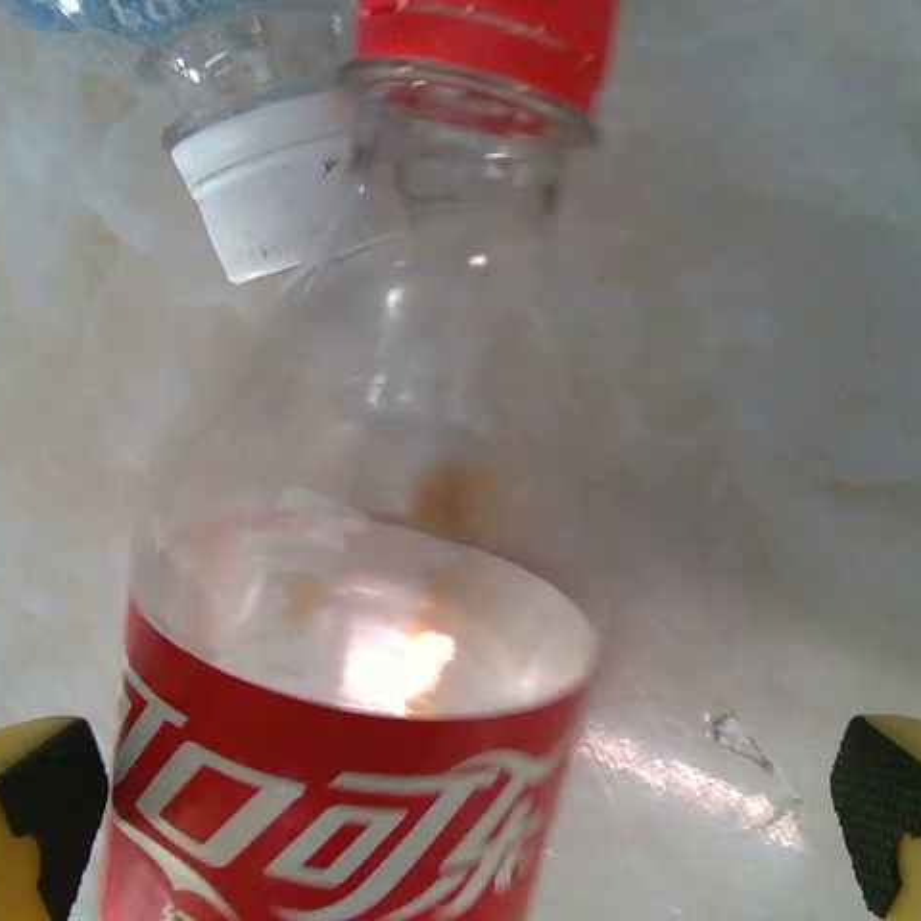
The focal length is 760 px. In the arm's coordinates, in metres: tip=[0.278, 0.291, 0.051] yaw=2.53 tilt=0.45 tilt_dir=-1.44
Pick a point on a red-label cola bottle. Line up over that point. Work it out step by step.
Red-label cola bottle: pixel (371, 653)
Where the gripper would land: (471, 753)
Gap right in the image: about -0.008 m
Gap up in the image: about 0.016 m
Image right, in the arm's axes = (cos(yaw), sin(yaw)) = (cos(2.53), sin(2.53)) = (-0.819, 0.574)
Image up, in the arm's axes = (-sin(yaw), cos(yaw)) = (-0.574, -0.819)
Move = gap right * image right + gap up * image up = -0.008 * (-0.819, 0.574) + 0.016 * (-0.574, -0.819) = (-0.003, -0.018) m
Goal = tip + move = (0.278, 0.291) + (-0.003, -0.018) = (0.275, 0.273) m
Length of the move = sqrt((-0.003)^2 + (-0.018)^2) = 0.018 m
Lined up already (within 0.02 m)? 0.018 < 0.02, so yes
